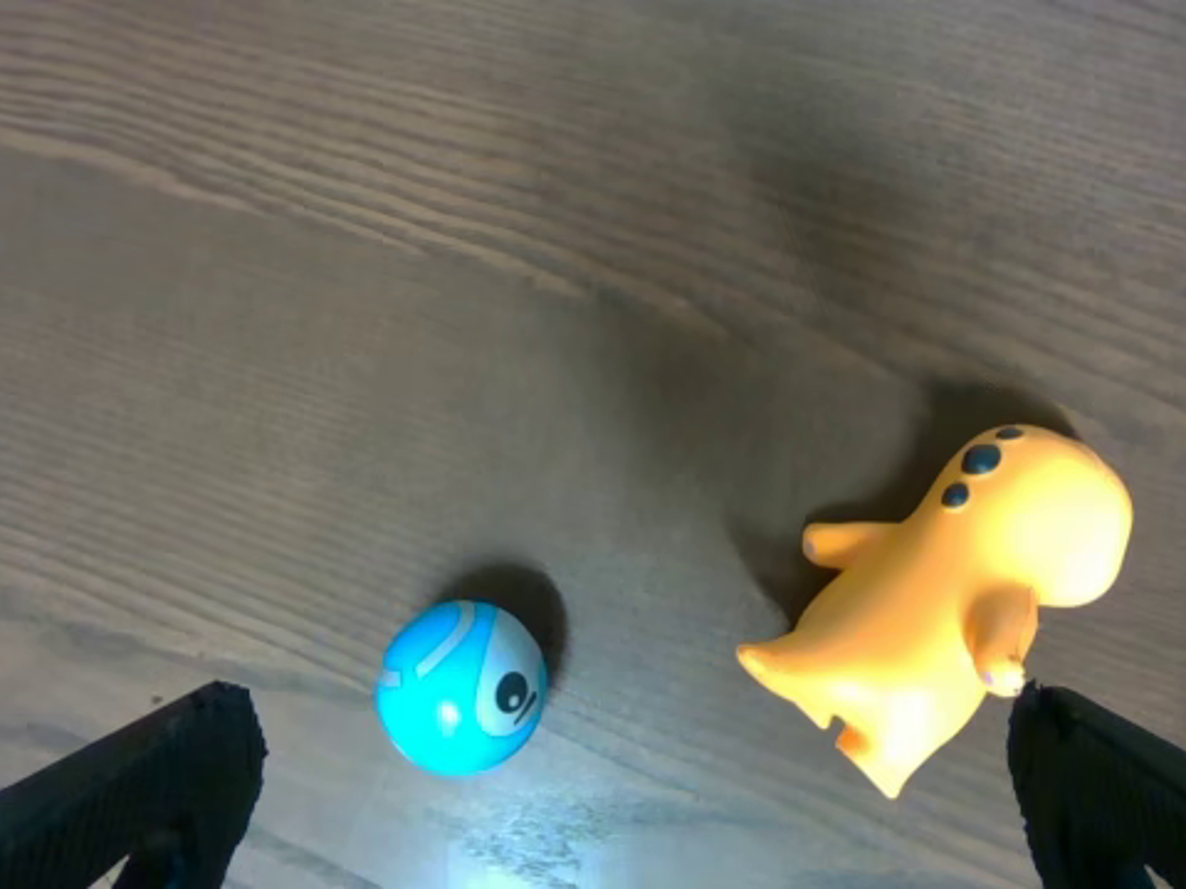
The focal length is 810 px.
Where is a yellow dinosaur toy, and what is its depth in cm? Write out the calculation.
Pixel: (908, 640)
Endpoints: (814, 721), (1065, 438)
Span in the image = √((1065 − 814)² + (721 − 438)²) = 378 px
Actual span ≈ 12.8 cm
Distance from the camera = focal length × actual span / span in the image = 810 × 12.8 / 378 = 27.4 cm
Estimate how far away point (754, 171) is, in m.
0.356
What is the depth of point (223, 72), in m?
0.376
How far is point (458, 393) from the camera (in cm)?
34.1
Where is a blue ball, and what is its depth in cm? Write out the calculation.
Pixel: (463, 680)
Endpoints: (391, 734), (533, 640)
Span in the image = √((533 − 391)² + (734 − 640)²) = 170 px
Actual span ≈ 5.6 cm
Distance from the camera = focal length × actual span / span in the image = 810 × 5.6 / 170 = 26.7 cm
